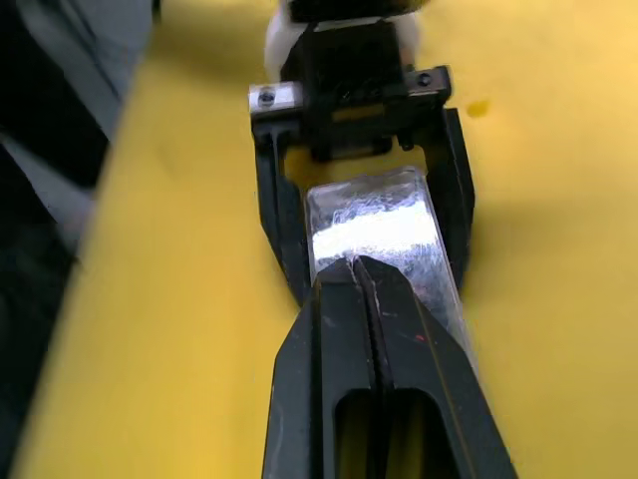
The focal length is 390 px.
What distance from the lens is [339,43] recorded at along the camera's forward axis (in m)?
0.14

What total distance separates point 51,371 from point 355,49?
0.544 feet

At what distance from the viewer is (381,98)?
0.14m

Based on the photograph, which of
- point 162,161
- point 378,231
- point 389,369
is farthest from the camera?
point 162,161

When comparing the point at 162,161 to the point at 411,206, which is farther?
the point at 162,161

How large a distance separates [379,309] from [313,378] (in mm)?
18

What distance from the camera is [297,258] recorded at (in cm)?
13.8

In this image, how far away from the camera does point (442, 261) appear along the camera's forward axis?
11.3 cm

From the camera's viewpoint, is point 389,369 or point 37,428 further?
point 37,428

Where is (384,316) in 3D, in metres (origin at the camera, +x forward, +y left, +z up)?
(0.068, -0.012, -0.014)

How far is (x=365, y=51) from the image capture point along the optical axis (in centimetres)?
14.1

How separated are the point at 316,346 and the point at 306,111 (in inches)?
3.99

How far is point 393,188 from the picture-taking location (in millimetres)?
122

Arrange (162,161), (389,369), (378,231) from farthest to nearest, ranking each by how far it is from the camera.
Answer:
(162,161) > (378,231) > (389,369)

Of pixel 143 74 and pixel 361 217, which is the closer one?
pixel 361 217

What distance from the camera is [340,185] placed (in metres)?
0.12

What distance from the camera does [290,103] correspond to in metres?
0.14

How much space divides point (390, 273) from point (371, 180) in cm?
4.9

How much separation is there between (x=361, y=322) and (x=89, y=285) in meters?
0.14

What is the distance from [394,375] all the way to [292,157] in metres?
0.14

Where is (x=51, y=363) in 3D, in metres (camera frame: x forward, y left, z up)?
(0.146, 0.102, -0.048)

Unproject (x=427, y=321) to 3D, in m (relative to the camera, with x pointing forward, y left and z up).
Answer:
(0.070, -0.020, -0.015)

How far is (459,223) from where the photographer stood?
0.14 m
